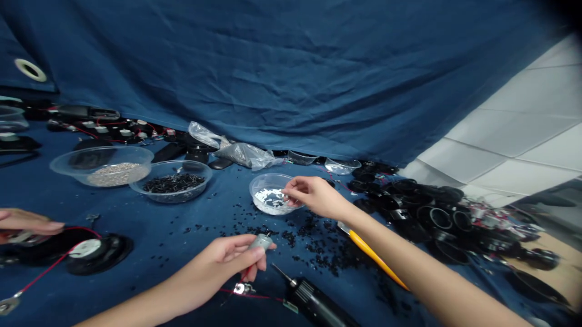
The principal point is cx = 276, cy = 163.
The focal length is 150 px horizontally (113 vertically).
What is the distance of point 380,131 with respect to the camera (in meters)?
0.51

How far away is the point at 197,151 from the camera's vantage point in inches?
17.53

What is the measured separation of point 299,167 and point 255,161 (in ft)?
0.60

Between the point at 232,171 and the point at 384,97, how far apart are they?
0.54m

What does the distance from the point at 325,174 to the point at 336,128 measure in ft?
0.73

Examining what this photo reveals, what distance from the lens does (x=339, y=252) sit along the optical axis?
0.28m

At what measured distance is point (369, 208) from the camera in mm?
402

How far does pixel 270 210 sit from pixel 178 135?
0.50m

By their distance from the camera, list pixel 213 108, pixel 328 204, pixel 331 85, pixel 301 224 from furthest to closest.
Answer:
pixel 213 108 → pixel 331 85 → pixel 301 224 → pixel 328 204

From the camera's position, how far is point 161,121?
504 mm

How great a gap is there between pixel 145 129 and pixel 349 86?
68.2 cm

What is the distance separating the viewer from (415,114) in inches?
18.06

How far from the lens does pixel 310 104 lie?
455mm

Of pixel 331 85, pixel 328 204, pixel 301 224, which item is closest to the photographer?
pixel 328 204

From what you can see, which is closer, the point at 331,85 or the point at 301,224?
the point at 301,224

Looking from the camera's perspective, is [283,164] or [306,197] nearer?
[306,197]

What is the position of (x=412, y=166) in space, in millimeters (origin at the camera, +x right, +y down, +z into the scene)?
(569, 15, 610)

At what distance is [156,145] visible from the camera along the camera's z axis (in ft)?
1.58

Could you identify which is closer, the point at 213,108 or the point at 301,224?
the point at 301,224

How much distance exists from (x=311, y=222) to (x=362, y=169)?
408 millimetres

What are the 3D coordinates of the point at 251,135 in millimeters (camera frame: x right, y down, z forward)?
(-96, -139, 538)

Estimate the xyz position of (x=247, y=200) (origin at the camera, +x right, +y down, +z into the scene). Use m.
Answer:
(-0.073, 0.118, 0.352)

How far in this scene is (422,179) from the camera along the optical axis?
1.924 feet
